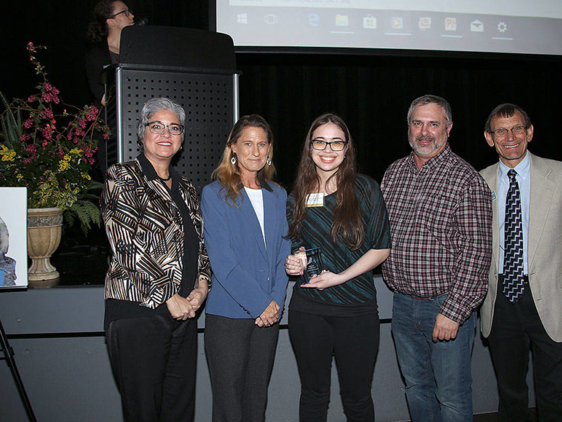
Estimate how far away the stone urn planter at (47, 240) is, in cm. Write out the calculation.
Edge pixels: (44, 208), (44, 281)
Physical span ≈ 35.8 cm
Span in the image = 281 - 208 = 73 px
Focal length ≈ 430 px
Distance from the camera = focal length · physical span / span in the image = 430 · 35.8 / 73 = 210.9 cm
